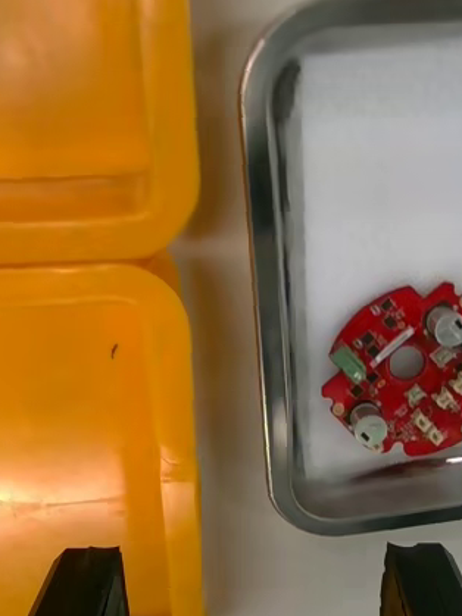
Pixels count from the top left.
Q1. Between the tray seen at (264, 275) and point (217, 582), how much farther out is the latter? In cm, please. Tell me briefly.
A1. About 10.1 cm further away.

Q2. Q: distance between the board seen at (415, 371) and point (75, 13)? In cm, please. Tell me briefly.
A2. Looks like 22.7 cm.

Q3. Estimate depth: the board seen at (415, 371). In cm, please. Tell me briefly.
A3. It's roughly 29.3 cm from the lens.

